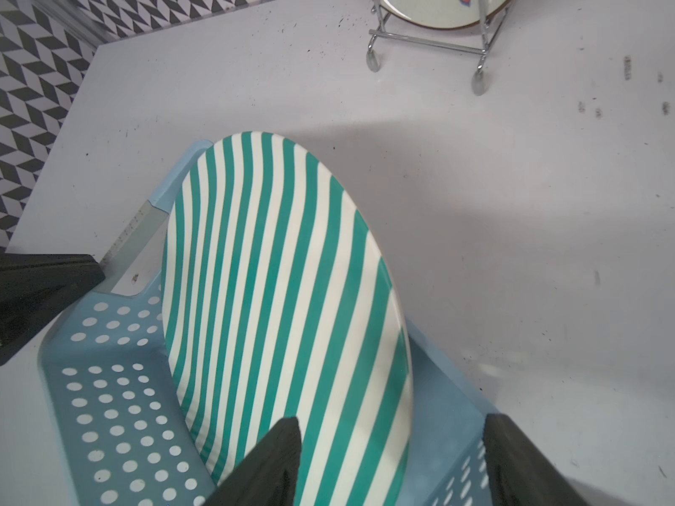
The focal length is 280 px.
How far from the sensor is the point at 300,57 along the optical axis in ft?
1.149

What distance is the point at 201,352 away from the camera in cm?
22.8

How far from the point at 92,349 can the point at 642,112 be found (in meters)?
0.468

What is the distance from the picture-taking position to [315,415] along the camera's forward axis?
0.149 meters

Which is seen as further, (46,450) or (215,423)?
(46,450)

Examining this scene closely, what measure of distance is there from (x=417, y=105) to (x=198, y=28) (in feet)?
1.294

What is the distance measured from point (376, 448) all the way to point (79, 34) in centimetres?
80.5

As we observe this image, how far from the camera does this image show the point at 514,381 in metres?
0.175

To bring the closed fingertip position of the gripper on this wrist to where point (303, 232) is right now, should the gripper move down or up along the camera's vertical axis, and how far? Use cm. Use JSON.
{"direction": "up", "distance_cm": 6.3}

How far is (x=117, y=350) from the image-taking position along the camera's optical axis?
27.4cm

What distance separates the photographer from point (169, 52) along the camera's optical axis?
476mm

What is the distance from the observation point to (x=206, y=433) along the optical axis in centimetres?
22.8

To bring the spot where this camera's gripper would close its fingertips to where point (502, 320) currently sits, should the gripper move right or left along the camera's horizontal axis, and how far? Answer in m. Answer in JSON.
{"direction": "right", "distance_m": 0.106}

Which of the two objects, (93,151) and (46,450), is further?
(93,151)

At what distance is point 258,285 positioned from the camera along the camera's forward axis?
0.581 ft

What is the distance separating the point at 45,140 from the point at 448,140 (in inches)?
27.45

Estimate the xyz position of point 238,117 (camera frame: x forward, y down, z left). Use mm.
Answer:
(366, -155, 118)

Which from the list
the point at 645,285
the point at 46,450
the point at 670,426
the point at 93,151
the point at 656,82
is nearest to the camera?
the point at 670,426

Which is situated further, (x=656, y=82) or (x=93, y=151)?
(x=93, y=151)

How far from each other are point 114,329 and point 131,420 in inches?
3.05

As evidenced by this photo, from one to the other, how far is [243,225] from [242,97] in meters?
0.261

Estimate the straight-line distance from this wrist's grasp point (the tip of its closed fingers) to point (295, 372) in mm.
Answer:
74

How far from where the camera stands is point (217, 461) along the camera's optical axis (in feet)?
0.722

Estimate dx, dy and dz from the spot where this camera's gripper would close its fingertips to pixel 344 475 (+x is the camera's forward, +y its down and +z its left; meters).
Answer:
(0.043, 0.048, 0.007)

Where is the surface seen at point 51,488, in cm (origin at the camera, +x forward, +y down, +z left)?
(32.1, 22.8, 29.4)

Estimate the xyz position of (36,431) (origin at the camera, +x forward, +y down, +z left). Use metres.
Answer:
(0.354, 0.188, 0.337)

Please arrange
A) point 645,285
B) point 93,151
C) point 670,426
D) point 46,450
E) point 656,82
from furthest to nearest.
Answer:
point 93,151 → point 46,450 → point 656,82 → point 645,285 → point 670,426
